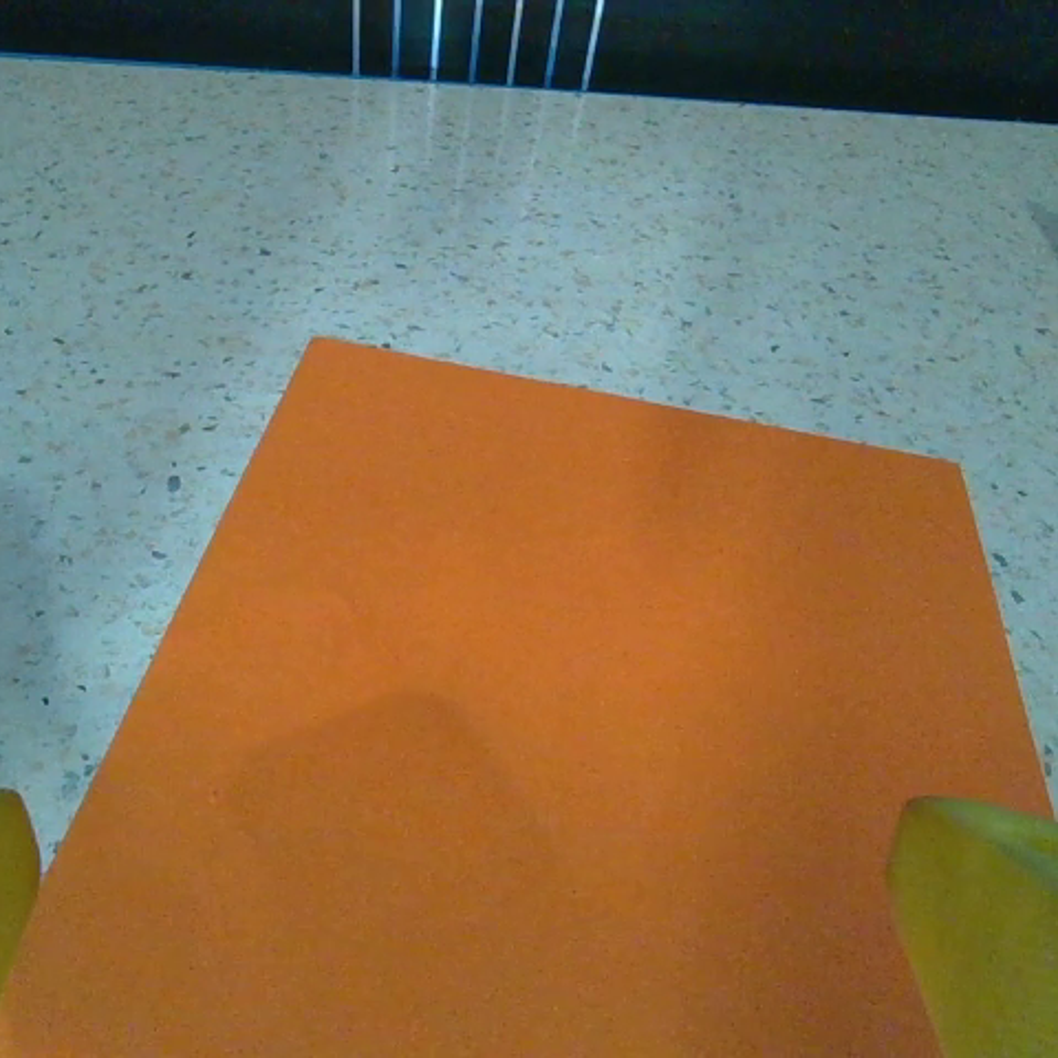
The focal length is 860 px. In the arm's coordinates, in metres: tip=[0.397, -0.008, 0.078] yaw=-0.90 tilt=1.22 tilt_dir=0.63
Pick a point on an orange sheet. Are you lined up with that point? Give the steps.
Orange sheet: pixel (549, 695)
Going straight down, the gripper lands at: (417, 1002)
Gap right in the picture ≈ 0.026 m
Gap up in the picture ≈ 0.060 m
Picture right, in the arm's axes = (cos(yaw), sin(yaw)) = (cos(-0.90), sin(-0.90)) = (0.622, -0.783)
Picture up, in the arm's axes = (-sin(yaw), cos(yaw)) = (0.783, 0.622)
Move = gap right · picture right + gap up · picture up = 0.026 · (0.622, -0.783) + 0.060 · (0.783, 0.622) = (0.063, 0.017) m
Goal = tip + move = (0.397, -0.008) + (0.063, 0.017) = (0.460, 0.009) m
Length of the move = √(0.063² + 0.017²) = 0.065 m
Lined up (within 0.02 m)? 0.065 ≥ 0.02, so no
